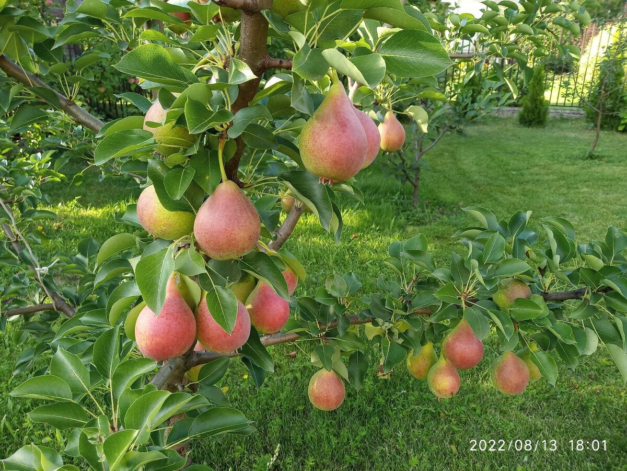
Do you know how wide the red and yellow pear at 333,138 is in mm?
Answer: I'd put it at 69 mm.
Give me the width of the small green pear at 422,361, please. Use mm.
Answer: 44 mm wide.
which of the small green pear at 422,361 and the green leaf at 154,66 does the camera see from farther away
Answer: It would be the small green pear.
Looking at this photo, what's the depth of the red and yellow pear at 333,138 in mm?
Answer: The red and yellow pear at 333,138 sits about 683 mm away.
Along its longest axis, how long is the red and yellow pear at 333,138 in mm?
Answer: Around 104 mm, longest side.
